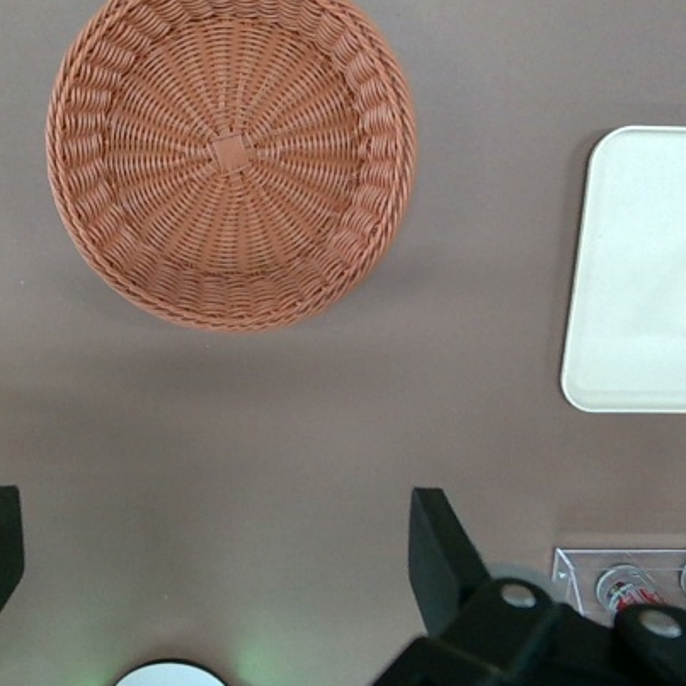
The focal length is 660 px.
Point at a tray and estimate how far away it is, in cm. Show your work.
Position in the image: (657, 280)
Edge pixels: (685, 128), (685, 412)
Size in the image = 412 - 128 = 284 px
True size ≈ 27.1 cm
Distance from the camera = focal length · true size / size in the image = 660 · 27.1 / 284 = 63.0 cm
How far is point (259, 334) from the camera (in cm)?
61.7
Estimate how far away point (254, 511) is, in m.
0.661
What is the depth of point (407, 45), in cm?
55.6
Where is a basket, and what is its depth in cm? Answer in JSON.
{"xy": [234, 143], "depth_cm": 56.1}
